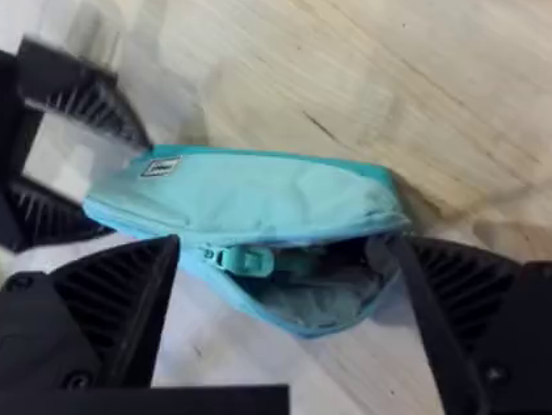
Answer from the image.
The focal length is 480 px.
the spot at (346, 273) camera range - 284 mm
pouch visible - true
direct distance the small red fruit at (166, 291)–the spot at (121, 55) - no small red fruit visible
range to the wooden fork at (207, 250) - no wooden fork in this image
